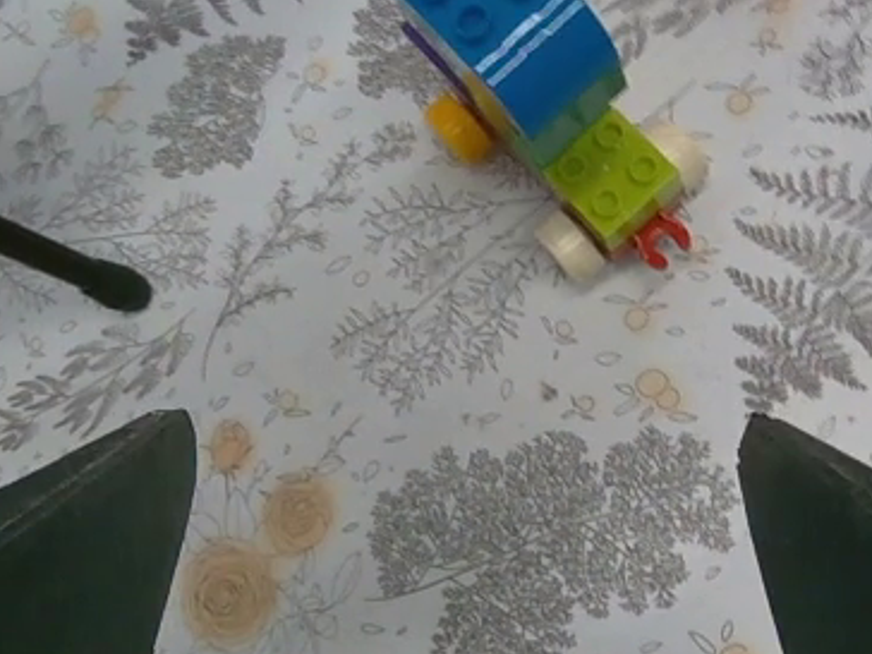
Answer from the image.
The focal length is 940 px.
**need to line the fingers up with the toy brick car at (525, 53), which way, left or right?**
Right.

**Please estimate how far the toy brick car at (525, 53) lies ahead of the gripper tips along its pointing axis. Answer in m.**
0.120 m.

